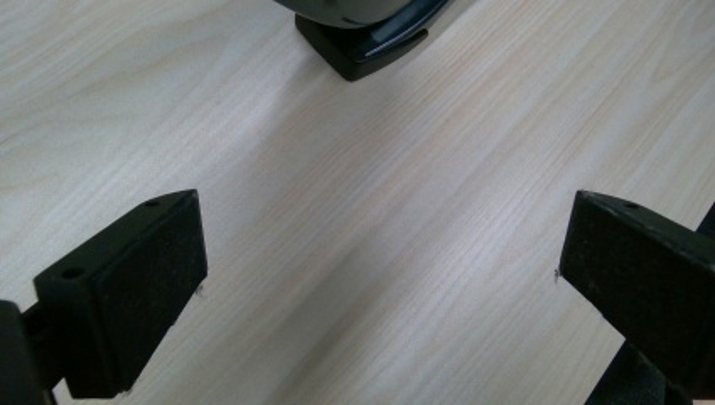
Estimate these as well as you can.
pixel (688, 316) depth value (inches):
2.5
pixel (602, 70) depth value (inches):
8.0
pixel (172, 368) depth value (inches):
5.6
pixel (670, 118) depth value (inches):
8.0
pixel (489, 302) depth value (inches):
6.6
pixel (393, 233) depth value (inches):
6.6
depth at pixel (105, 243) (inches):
2.6
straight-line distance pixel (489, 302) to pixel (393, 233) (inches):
2.1
